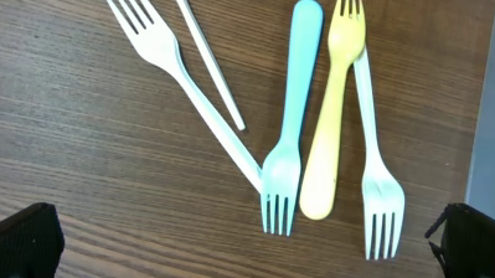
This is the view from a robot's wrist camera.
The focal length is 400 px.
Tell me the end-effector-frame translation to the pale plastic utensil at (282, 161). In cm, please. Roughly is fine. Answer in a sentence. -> In the end effector's own frame, reaching the pale plastic utensil at (282, 161) takes a move of 2 cm right, 9 cm down and 14 cm forward.
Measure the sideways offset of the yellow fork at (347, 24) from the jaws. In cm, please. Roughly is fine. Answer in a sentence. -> To line the gripper up with the yellow fork at (347, 24), it needs to move 7 cm right.
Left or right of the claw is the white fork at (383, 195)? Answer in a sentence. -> The white fork at (383, 195) lies to the gripper's right.
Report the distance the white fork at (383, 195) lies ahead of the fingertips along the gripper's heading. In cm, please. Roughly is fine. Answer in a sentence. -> To be level with the white fork at (383, 195), the gripper must still advance 13 cm.
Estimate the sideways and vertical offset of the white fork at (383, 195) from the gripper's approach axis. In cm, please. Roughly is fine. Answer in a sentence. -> The alignment correction needed for the white fork at (383, 195) in the gripper's frame is 9 cm right and 11 cm down.
